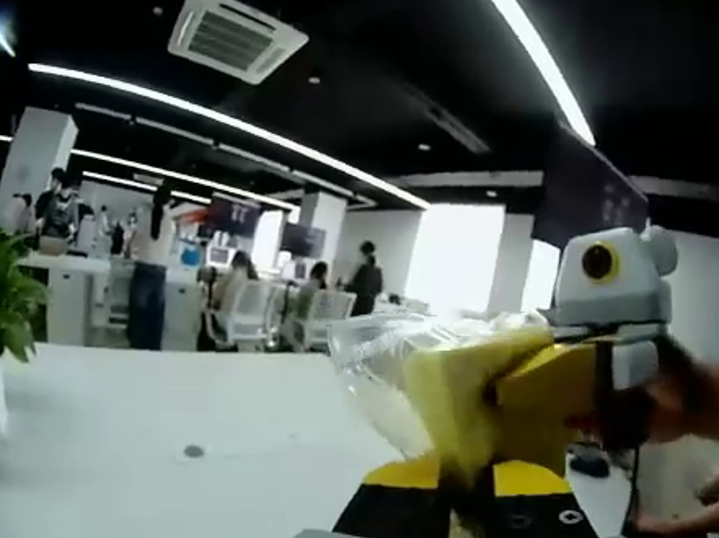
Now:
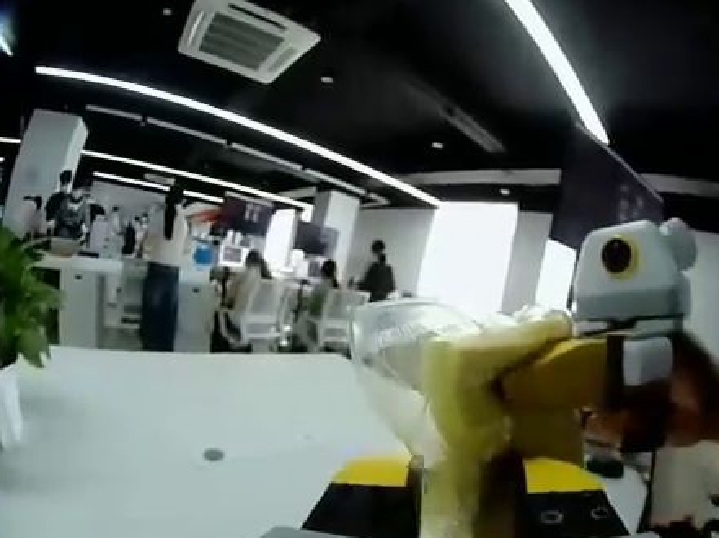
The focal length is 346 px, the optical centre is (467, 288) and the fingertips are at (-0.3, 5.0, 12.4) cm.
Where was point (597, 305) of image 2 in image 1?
[579, 311]
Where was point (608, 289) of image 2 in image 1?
[590, 295]
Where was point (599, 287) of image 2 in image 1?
[580, 293]
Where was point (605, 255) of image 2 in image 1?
[586, 261]
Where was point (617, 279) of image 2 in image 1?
[598, 285]
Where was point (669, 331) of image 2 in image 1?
[653, 336]
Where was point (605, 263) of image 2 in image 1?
[586, 269]
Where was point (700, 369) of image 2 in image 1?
[681, 370]
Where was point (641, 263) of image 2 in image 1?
[622, 269]
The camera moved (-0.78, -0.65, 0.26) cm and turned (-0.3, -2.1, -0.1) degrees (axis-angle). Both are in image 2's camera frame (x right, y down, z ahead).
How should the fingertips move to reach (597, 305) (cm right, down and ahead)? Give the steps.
Match in image 1: (579, 311)
Lens distortion: too large to triangulate
Estimated depth: about 22.8 cm
Right of the camera: about 9.1 cm
Down from the camera: about 1.2 cm
Offset = (right, down, depth) - fingertips = (9.1, 1.2, 22.8) - (-0.3, 5.0, 12.4) = (9.4, -3.8, 10.4) cm
Would closing now pinch that exact spot? no
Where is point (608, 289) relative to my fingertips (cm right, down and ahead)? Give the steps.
Match in image 1: (590, 295)
Lens distortion: too large to triangulate
Estimated depth: about 22.4 cm
Right of the camera: about 9.8 cm
Down from the camera: about 0.1 cm
Offset = (right, down, depth) - fingertips = (9.8, 0.1, 22.4) - (-0.3, 5.0, 12.4) = (10.1, -4.9, 10.0) cm
Would closing now pinch that exact spot? no
